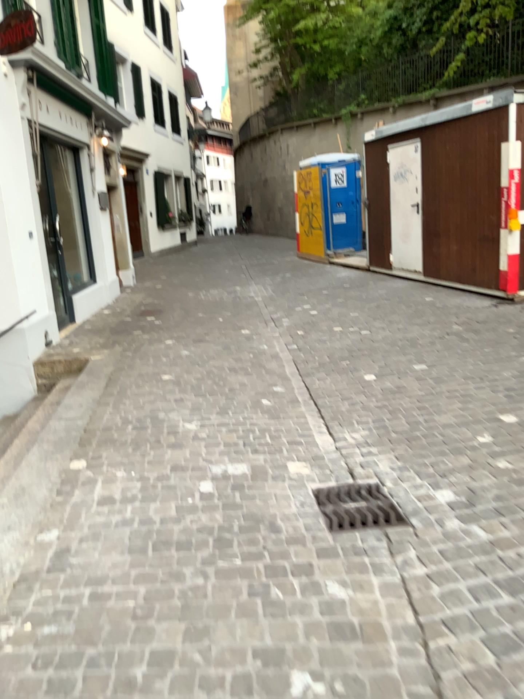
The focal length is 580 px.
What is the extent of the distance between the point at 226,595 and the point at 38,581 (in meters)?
0.76

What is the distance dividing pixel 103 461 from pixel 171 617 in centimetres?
147

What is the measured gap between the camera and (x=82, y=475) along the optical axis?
3.20 metres

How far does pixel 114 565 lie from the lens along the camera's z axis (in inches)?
93.0

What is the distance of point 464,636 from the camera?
194cm

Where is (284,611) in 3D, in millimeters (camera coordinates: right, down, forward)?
(75, 951, 2088)

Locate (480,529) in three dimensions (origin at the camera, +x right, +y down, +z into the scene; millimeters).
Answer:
(958, 803, 2557)

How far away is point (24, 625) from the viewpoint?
204 cm

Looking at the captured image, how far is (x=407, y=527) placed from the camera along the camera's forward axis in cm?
264

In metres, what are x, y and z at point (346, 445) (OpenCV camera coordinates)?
(0.52, 0.61, 3.61)

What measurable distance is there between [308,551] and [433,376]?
260 centimetres

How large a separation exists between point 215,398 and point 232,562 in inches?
84.6

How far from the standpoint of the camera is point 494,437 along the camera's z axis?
11.6 feet

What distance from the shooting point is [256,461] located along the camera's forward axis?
339cm

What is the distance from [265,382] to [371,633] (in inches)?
117

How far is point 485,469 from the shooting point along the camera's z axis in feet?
10.2

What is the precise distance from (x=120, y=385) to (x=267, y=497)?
2.29m

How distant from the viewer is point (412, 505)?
9.30 ft
